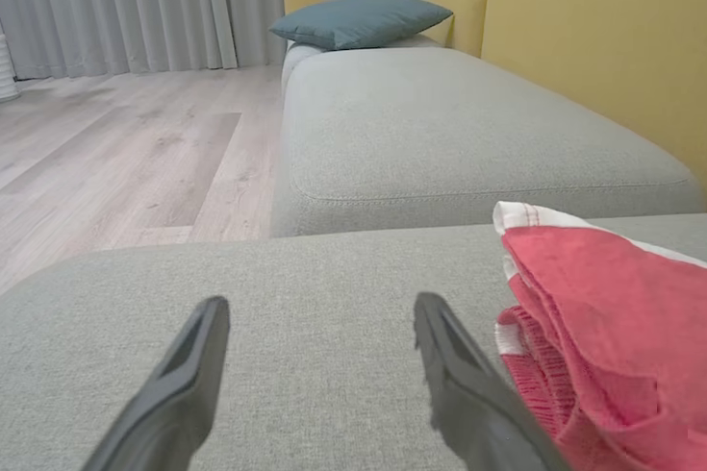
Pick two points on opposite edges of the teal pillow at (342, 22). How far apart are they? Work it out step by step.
True span ≈ 65.1 cm
Opposite edges: (269, 28), (451, 14)
Span in the image = √((451 − 269)² + (28 − 14)²) = 183 px
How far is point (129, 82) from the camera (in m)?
3.175
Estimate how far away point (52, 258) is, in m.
1.145
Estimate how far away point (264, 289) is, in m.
0.338
